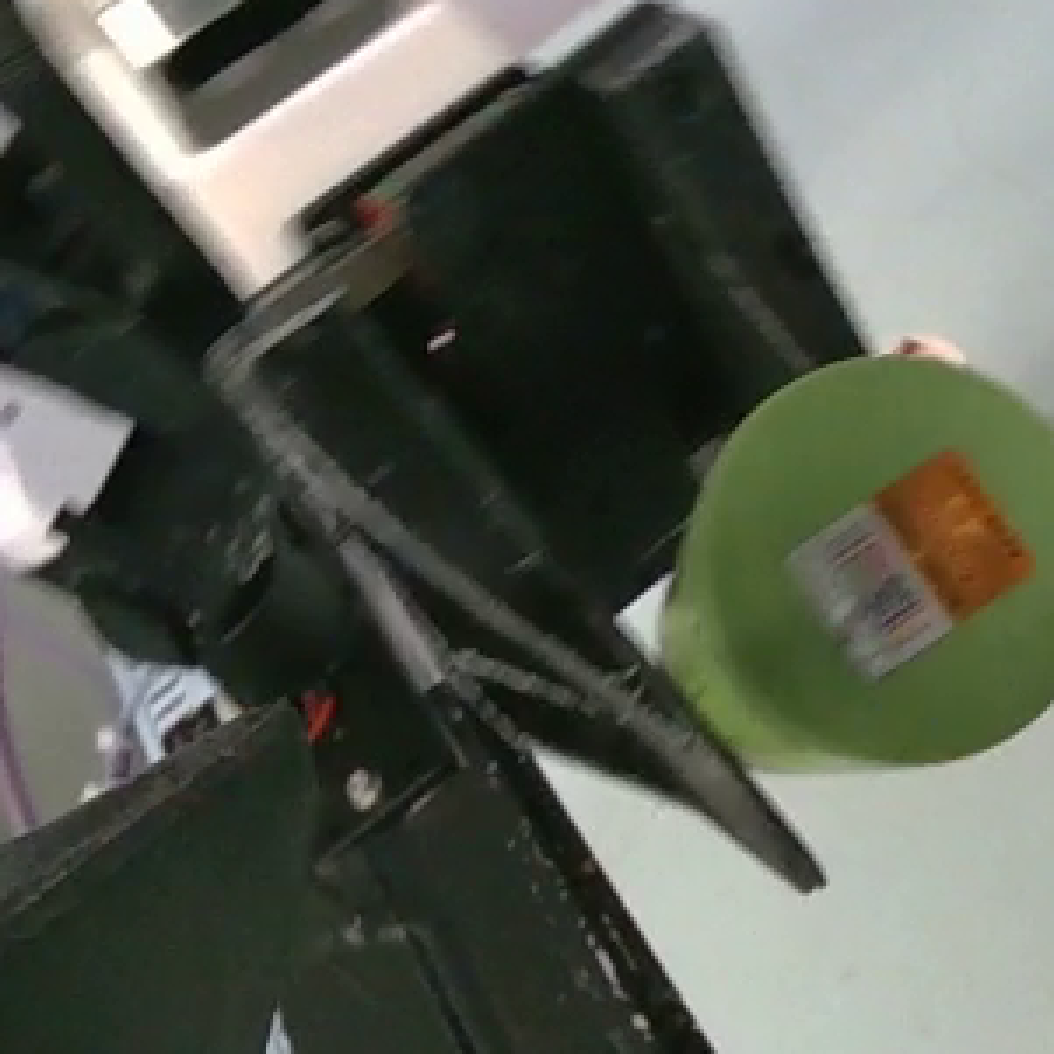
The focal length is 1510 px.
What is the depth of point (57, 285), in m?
0.35
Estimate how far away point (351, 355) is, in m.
0.22
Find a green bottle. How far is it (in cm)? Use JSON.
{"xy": [877, 621], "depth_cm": 17.3}
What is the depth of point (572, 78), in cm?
23.9
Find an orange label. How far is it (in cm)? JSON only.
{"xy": [971, 551], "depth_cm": 17.5}
